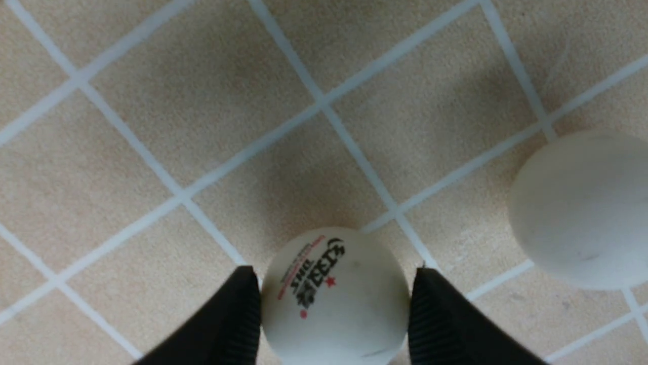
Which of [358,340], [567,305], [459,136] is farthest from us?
[567,305]

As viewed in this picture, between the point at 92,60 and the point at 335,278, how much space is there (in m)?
0.081

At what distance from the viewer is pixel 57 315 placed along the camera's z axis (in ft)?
0.461

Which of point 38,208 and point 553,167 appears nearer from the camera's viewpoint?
point 553,167

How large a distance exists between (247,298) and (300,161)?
1.69 inches

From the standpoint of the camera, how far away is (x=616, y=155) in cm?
10.2

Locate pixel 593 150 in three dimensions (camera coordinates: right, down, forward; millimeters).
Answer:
(61, -9, 105)

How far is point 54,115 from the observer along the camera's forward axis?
119 millimetres

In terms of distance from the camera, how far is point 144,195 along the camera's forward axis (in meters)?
0.128

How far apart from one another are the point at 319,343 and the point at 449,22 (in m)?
0.085

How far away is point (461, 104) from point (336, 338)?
0.229 feet

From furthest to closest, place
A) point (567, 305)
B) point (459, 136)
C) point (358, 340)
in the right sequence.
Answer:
1. point (567, 305)
2. point (459, 136)
3. point (358, 340)

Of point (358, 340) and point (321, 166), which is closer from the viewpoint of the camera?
point (358, 340)

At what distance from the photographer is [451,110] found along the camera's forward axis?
0.125 metres

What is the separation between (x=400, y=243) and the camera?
13.8cm

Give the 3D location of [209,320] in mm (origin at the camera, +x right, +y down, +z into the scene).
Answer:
(-23, 25, 89)

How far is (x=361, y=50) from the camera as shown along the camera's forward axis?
11.8cm

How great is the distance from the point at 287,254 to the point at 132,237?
1.98 inches

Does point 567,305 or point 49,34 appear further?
point 567,305

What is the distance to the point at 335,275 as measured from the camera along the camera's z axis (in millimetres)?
104

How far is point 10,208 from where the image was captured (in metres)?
0.127

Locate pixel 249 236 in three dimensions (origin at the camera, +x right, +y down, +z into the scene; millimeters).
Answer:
(-22, 14, 135)

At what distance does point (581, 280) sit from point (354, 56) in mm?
77
